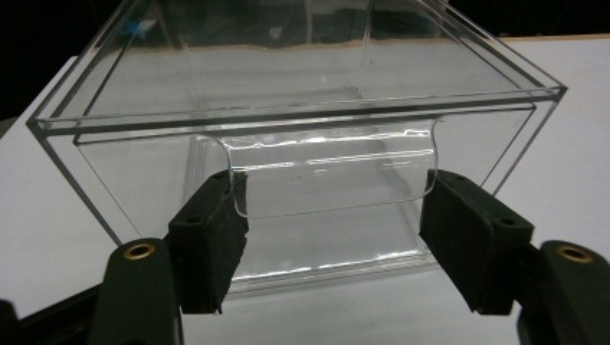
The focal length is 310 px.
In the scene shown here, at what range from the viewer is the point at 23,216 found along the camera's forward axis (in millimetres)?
195

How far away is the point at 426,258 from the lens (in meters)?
0.17

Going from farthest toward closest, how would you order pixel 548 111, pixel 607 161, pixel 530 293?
pixel 607 161
pixel 548 111
pixel 530 293

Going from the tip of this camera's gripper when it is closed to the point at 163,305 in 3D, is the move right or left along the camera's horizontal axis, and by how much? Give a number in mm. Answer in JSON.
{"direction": "left", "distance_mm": 33}

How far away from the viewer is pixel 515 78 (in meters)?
0.10

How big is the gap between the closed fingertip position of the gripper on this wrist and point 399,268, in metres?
0.09

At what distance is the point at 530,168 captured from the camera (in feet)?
0.78

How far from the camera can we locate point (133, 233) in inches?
3.72

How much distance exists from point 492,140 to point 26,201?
26.4 cm

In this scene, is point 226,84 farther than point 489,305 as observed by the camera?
Yes

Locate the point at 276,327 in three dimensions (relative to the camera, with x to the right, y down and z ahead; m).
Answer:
(-0.014, 0.076, 0.153)

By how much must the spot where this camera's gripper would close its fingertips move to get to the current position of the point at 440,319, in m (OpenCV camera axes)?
(0.059, 0.067, 0.043)

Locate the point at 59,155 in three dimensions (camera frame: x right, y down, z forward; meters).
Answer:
(-0.067, -0.005, 0.085)

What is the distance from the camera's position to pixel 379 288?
168 millimetres

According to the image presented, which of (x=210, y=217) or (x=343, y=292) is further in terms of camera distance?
(x=343, y=292)

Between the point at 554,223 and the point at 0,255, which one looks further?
the point at 554,223

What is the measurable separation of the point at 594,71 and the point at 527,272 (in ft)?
1.38

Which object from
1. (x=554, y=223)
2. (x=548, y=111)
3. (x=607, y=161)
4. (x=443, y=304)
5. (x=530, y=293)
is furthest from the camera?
(x=607, y=161)

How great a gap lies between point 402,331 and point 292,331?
2.11 inches

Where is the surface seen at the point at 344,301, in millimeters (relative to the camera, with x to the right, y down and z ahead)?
(21, 67, 163)

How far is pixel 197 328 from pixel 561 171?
0.27 m

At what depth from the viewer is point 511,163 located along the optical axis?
100 mm

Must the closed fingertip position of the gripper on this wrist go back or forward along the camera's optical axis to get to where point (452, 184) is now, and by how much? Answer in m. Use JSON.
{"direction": "back", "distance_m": 0.027}

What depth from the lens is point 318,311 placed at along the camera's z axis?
0.522 feet

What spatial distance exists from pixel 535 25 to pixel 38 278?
1.89 metres

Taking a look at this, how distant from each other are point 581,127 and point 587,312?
1.014 ft

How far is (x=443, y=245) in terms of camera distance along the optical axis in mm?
88
